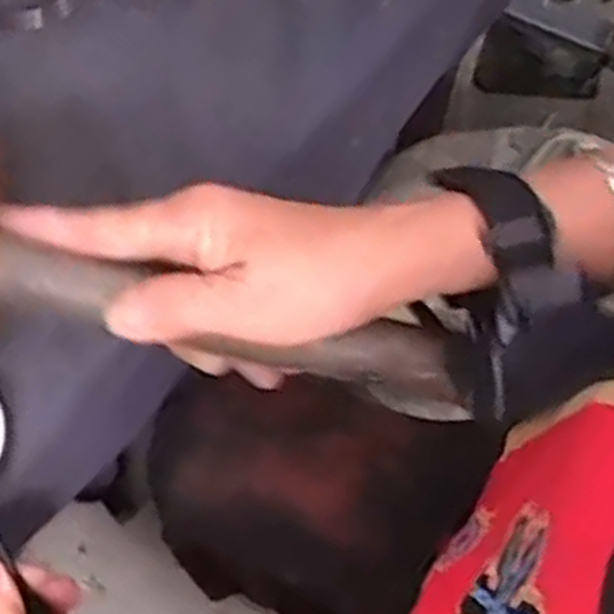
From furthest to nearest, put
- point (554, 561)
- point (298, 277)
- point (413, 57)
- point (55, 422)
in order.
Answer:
point (413, 57) > point (55, 422) > point (298, 277) > point (554, 561)

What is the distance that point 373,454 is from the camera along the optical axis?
1.517ft

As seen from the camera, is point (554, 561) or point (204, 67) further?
point (204, 67)

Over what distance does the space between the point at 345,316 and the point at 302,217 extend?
0.131 feet

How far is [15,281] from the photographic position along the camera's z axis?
347 mm

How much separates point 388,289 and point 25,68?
245 millimetres

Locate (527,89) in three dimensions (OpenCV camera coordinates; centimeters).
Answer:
(26.4, -26.3, 116.3)

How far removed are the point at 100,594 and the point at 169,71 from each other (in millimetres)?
522

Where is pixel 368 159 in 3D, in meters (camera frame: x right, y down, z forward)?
(0.033, -0.081, 0.522)

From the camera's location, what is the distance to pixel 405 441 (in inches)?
18.05

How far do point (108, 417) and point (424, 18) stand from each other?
29.3cm

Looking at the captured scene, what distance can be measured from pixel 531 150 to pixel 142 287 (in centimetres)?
43.1

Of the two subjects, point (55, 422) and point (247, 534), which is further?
point (247, 534)

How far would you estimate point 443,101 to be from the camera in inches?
31.29

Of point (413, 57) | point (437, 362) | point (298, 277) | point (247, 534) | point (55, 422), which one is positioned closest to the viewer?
point (298, 277)

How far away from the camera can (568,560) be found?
29.8cm

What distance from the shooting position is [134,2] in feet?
1.634

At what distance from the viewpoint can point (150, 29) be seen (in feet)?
1.612

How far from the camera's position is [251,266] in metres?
0.337

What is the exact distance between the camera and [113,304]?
0.348 metres

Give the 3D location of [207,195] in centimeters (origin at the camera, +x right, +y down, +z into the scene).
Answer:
(-3.7, -4.1, 34.7)

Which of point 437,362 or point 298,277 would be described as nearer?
point 298,277

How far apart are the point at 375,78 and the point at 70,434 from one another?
0.834 feet
